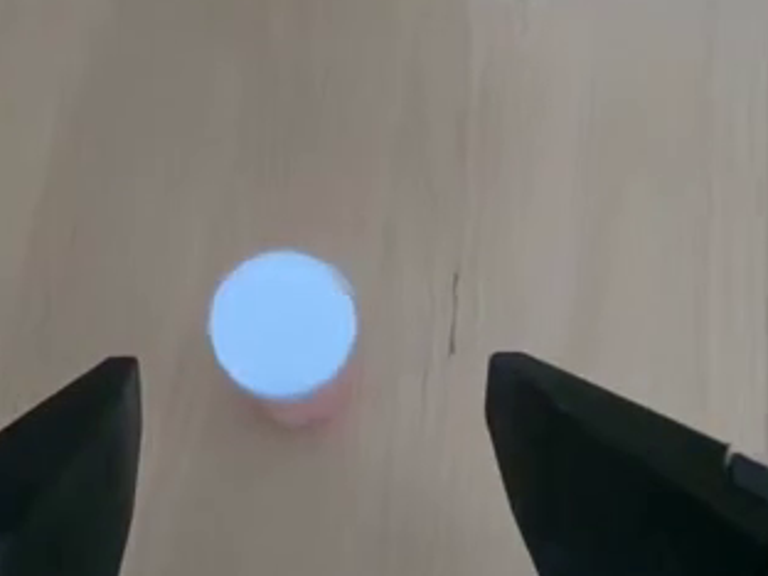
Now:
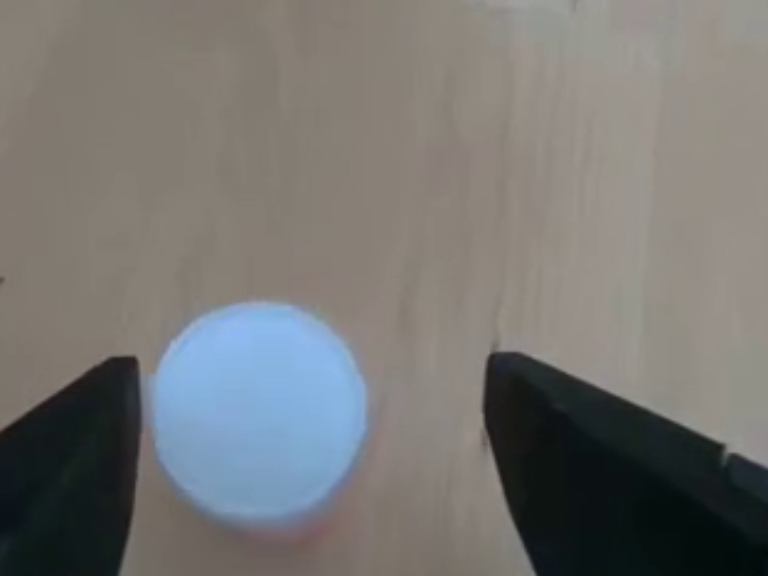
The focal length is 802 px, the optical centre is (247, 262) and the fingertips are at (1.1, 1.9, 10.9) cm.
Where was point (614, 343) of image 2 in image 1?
[543, 292]
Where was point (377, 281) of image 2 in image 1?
[364, 236]
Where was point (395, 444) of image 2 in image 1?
[379, 362]
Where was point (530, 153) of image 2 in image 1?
[483, 129]
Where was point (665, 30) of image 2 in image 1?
[594, 20]
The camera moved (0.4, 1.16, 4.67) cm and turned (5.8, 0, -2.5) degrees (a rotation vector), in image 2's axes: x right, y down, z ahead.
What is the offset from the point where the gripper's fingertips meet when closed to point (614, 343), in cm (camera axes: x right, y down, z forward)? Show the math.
In image 1: (543, 292)
Lens distortion: small
With the camera's turn undone = (543, 292) rotated by (-5.8, 0, 2.5) degrees = (543, 387)
Shift in x = 543 - 614 = -71 px
Pixels from centre = 543 - 247 = 296 px
Depth = (focal length · move right - pixels from centre · move ahead) / shift = (802 · 0.4 - 296 · 4.67) / (-71) = (320.8 - 1382.32) / (-71) = -1061.52 / (-71) = 15.0 cm
Right of the camera = (x - centre x) · depth / focal length = (614 - 247) · 15.0 / 802 = 6.9 cm
Down from the camera = (y - centre y) · depth / focal length = (343 - 262) · 15.0 / 802 = 1.5 cm
From the fingertips = (right, down, depth) - fingertips = (6.9, 1.5, 15.0) - (1.1, 1.9, 10.9) = (5.8, -0.4, 4.1) cm
Would the fingertips close on that exact spot? no
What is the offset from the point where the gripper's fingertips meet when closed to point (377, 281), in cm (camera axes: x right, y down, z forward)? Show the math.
In image 1: (364, 236)
Lens distortion: small
With the camera's turn undone = (364, 236) rotated by (-5.8, 0, 2.5) degrees = (364, 322)
Shift in y = 322 - 281 = 41 px
Pixels from centre = 322 - 262 = 60 px
Depth = (focal length · move down - pixels from centre · move ahead) / shift = (802 · 1.16 - 60 · 4.67) / 41 = (930.32 - 280.2) / 41 = 650.12 / 41 = 15.9 cm
Right of the camera = (x - centre x) · depth / focal length = (377 - 247) · 15.9 / 802 = 2.6 cm
Down from the camera = (y - centre y) · depth / focal length = (281 - 262) · 15.9 / 802 = 0.4 cm
From the fingertips = (right, down, depth) - fingertips = (2.6, 0.4, 15.9) - (1.1, 1.9, 10.9) = (1.5, -1.5, 5.0) cm
Would the fingertips close on that exact spot? no
